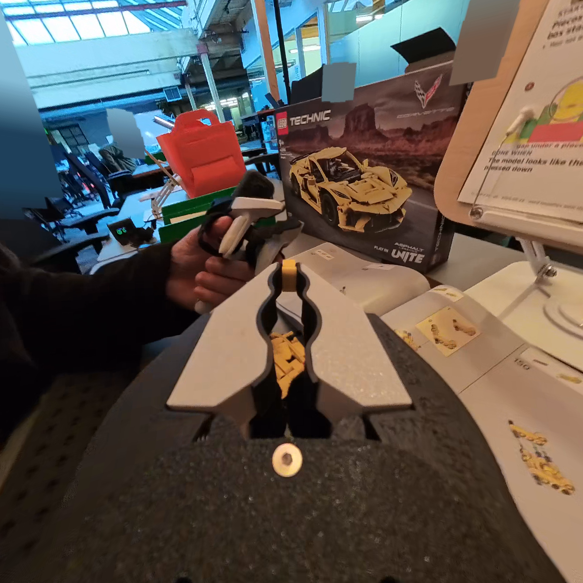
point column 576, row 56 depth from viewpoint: 19.6cm
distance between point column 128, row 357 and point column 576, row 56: 56.0cm
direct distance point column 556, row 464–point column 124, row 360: 46.2cm
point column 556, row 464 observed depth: 18.4cm
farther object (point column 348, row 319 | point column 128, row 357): Point column 128, row 357
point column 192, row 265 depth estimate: 29.3cm
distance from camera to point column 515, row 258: 39.1cm
